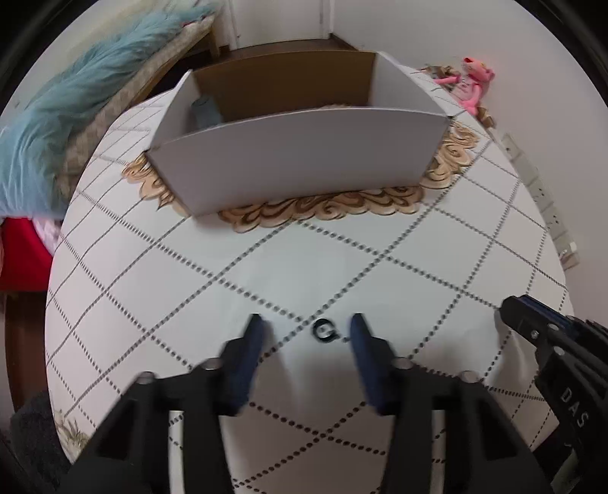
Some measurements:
For the log: distance between the spot at column 285, row 253 and the counter at column 266, row 274 in inches? Tell me briefly.

They're about 0.7 inches apart.

Estimate the distance from the camera to the spot at column 309, row 222. (in inches) Tell me briefly.

I'd estimate 6.0 inches.

Could you estimate how far the counter at column 266, row 274 is from the camera in inches? Tell me briefly.

Its depth is about 5.4 inches.

Looking at this photo, would you say the spot at column 183, row 104 is nearer to the camera than the spot at column 321, row 419? Write 1 for yes and 0 for no.

0

For this image, determine the depth of the spot at column 285, row 253. (in inches) Answer in a sentence.

The camera is 5.6 inches from the spot at column 285, row 253.

